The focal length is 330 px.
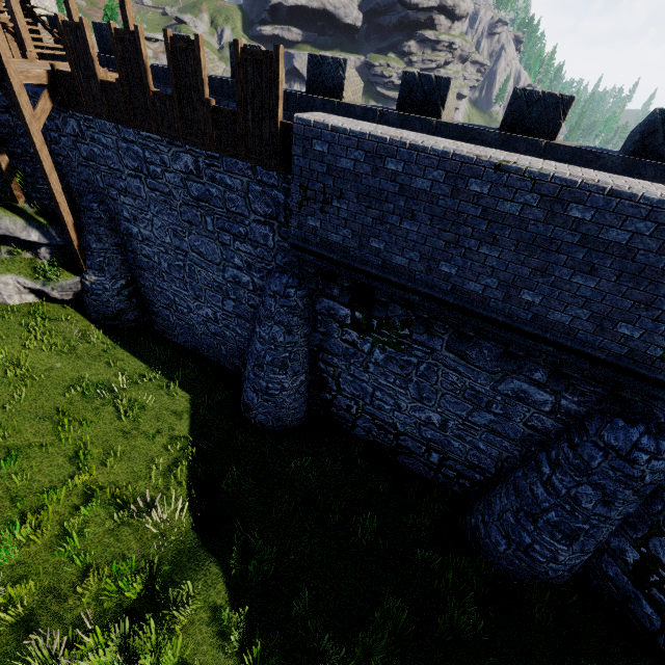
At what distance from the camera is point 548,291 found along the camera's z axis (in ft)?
18.8

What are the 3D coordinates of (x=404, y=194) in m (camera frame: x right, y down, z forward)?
(1.33, -2.54, 6.12)

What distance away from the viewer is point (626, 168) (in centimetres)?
749

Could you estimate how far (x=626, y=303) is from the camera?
5.25 metres

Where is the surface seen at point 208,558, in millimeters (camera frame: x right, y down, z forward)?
(-2726, 4962, 7301)

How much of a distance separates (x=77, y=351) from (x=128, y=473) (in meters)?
5.57

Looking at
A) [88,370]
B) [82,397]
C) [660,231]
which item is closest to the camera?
[660,231]

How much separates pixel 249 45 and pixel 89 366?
38.4ft

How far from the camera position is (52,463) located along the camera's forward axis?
8438mm

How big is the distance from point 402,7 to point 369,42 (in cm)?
1132

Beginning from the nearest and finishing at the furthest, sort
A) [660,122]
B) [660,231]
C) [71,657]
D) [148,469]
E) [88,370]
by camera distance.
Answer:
[660,231], [71,657], [660,122], [148,469], [88,370]

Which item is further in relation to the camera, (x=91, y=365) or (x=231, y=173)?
(x=91, y=365)

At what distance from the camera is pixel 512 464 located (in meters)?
8.61

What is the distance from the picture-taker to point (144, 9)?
72625 millimetres

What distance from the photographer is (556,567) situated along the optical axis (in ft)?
24.0

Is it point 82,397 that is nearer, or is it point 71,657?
point 71,657

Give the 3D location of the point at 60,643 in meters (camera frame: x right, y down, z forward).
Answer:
(-4.65, 5.33, 5.69)

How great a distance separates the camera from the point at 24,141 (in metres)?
11.7

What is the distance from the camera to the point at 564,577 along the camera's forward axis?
7.54 meters

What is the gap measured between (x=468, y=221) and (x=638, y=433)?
200 inches

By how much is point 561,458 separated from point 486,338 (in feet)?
9.75

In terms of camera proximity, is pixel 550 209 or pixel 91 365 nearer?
pixel 550 209

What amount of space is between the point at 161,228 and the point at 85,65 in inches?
172
